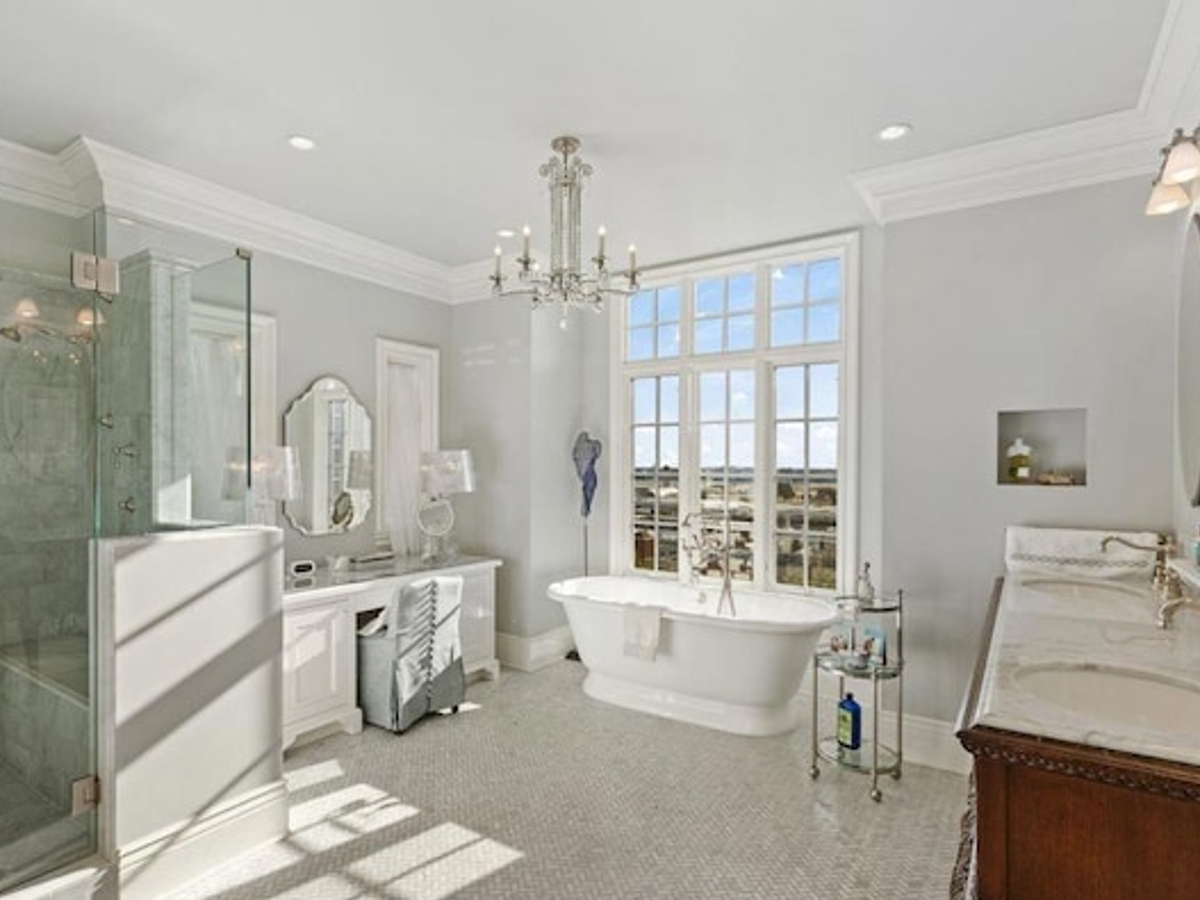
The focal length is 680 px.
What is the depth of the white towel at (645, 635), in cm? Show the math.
Opposite edges: (642, 605), (642, 659)
True size ≈ 30.1 cm
Size in pixels = 659 - 605 = 54 px
Depth = focal length × true size / size in pixels = 680 × 30.1 / 54 = 379.0 cm
